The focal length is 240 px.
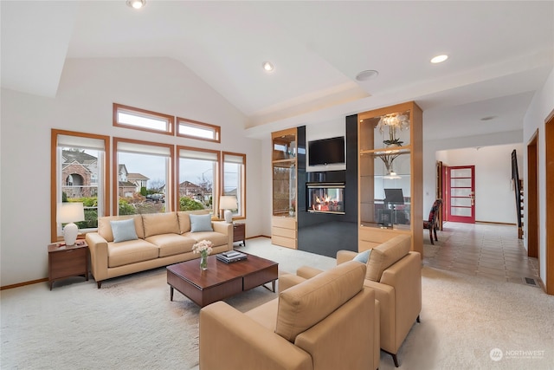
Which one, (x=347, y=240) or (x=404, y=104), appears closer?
(x=404, y=104)

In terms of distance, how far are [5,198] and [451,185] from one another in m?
12.0

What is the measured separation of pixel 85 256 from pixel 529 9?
553 centimetres

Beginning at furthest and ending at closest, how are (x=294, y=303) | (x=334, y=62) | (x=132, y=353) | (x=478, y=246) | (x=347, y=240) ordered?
(x=478, y=246), (x=347, y=240), (x=334, y=62), (x=132, y=353), (x=294, y=303)

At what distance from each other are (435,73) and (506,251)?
13.5 feet

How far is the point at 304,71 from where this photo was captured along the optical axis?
4.33 m

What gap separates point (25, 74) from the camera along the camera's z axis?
2.88m

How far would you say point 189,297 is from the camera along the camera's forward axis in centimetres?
259

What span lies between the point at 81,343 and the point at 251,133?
15.9ft

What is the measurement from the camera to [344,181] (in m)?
4.55

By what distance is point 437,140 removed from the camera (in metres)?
7.37

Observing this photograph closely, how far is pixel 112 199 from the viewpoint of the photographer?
4195mm

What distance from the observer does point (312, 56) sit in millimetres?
3971

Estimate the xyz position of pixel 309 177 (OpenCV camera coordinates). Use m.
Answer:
(0.68, -0.16, 5.08)

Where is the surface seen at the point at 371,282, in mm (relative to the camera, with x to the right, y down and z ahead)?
(721, 744, 1851)

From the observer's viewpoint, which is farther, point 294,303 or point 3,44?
point 3,44

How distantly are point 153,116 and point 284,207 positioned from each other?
3.30m

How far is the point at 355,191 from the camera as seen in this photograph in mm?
4383

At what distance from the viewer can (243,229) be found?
5457 millimetres

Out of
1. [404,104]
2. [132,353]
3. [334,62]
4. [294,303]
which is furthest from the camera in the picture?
[404,104]

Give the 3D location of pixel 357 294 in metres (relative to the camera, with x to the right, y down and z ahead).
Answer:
(0.50, 0.68, 1.51)

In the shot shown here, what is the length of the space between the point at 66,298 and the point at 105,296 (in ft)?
1.44

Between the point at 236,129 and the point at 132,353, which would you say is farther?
the point at 236,129
